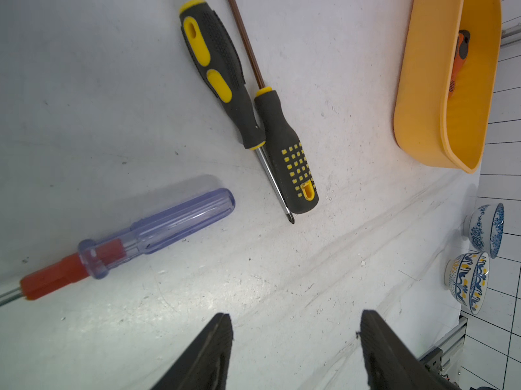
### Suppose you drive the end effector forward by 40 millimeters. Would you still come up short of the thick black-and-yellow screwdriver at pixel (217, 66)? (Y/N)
Y

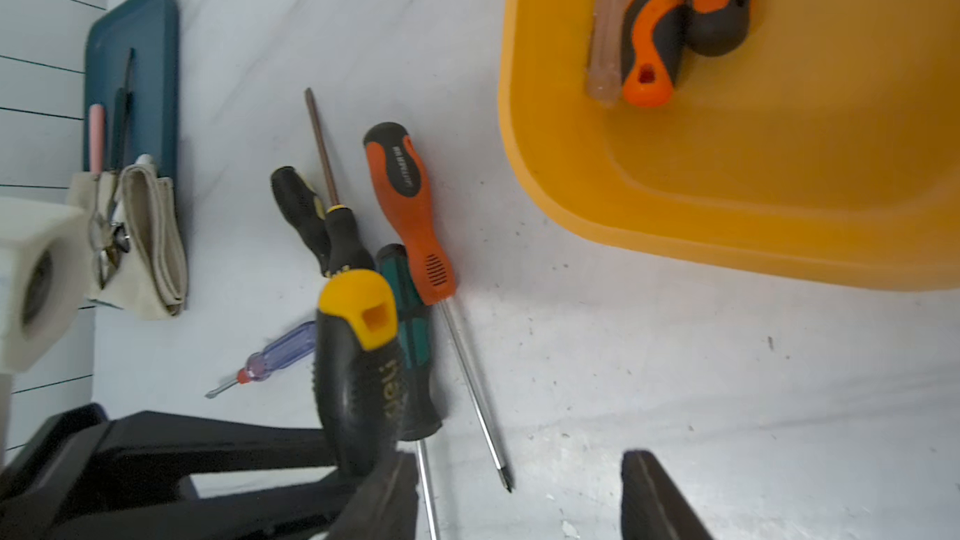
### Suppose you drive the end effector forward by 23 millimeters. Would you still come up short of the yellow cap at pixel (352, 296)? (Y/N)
Y

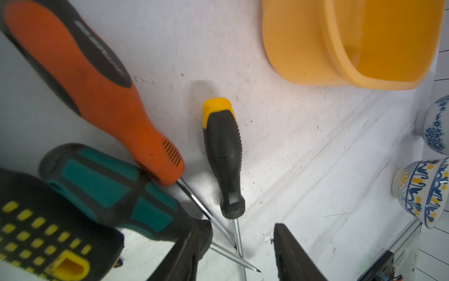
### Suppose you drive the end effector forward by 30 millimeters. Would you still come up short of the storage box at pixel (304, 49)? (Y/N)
Y

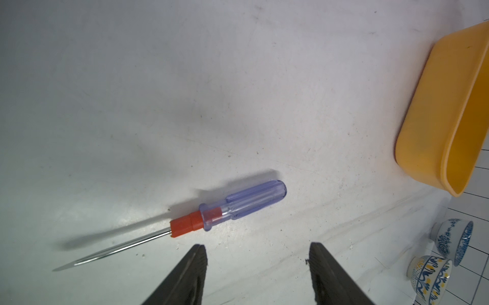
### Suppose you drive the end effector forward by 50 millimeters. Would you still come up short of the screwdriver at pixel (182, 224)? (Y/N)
N

